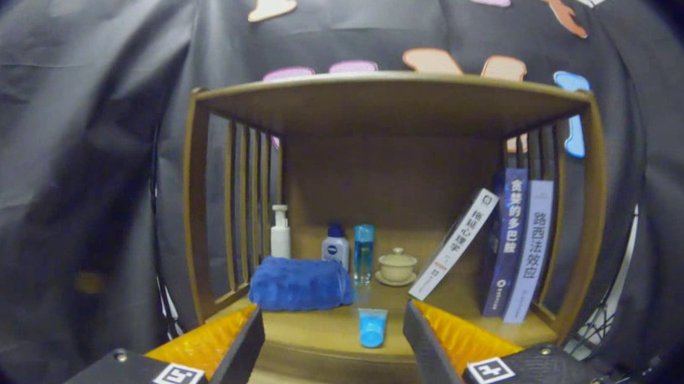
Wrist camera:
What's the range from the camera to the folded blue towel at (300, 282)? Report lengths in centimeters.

Approximately 40.5 centimeters.

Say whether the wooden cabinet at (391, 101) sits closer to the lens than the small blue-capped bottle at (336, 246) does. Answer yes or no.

yes

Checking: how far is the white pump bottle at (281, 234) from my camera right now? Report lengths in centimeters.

It's roughly 56.3 centimeters from the lens.

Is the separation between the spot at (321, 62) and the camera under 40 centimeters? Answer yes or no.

no

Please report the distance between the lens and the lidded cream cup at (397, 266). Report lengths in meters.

I'd estimate 0.503 meters.

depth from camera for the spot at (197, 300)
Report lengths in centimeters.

Its depth is about 32.3 centimeters.

